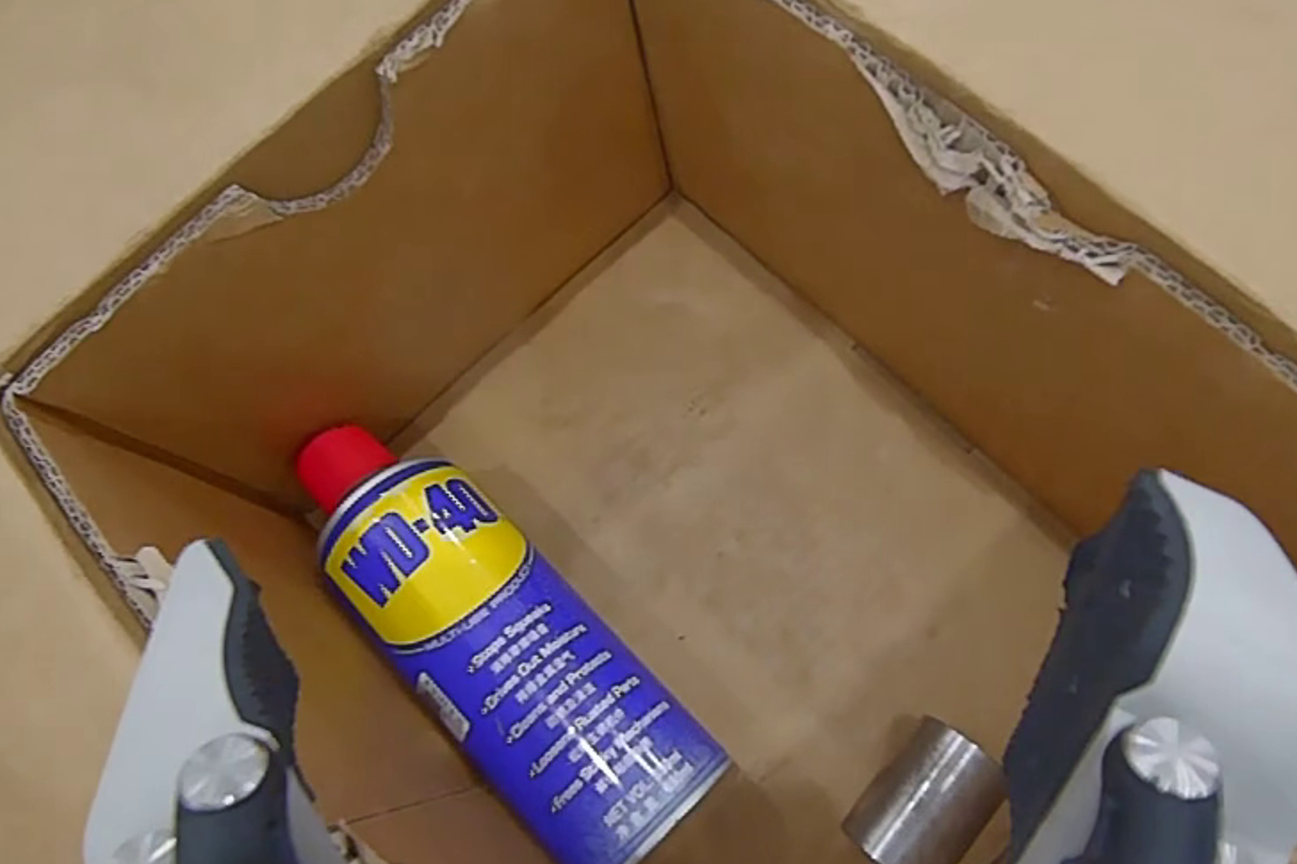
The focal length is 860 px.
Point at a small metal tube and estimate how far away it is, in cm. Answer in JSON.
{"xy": [918, 816], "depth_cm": 27.9}
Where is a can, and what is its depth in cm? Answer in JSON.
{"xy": [515, 672], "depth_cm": 27.3}
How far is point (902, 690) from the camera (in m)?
0.32
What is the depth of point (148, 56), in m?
0.24
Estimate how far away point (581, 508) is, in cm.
35.1
